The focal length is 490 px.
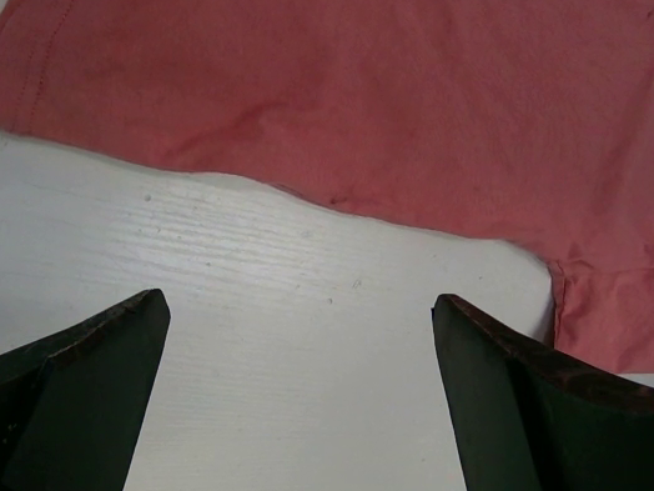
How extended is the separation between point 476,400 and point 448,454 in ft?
1.059

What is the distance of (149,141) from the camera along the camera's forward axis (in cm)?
22.6

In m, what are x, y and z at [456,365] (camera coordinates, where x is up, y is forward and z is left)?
(-0.031, 0.127, -0.033)

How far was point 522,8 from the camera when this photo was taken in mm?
285

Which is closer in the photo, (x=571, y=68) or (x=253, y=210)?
(x=253, y=210)

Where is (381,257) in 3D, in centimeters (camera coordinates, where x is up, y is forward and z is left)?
(-0.8, 30.6, -3.4)

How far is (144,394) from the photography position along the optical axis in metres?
0.132

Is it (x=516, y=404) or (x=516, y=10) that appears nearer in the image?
(x=516, y=404)

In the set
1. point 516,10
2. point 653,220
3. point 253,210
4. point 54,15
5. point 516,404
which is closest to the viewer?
point 516,404

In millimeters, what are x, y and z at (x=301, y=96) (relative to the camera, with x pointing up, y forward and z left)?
(76, 251, 13)

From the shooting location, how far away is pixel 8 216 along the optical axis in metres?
0.216

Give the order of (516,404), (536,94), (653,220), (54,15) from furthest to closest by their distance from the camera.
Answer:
(653,220) > (536,94) > (54,15) > (516,404)

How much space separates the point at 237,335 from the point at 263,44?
0.158m

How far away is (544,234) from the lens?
350 mm

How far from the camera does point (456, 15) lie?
0.271 meters

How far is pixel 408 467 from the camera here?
0.382 metres

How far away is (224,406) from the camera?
295 millimetres

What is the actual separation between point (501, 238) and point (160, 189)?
0.225m

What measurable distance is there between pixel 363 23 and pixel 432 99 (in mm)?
60

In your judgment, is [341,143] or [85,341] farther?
[341,143]

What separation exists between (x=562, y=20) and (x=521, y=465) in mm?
296

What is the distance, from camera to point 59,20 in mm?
198
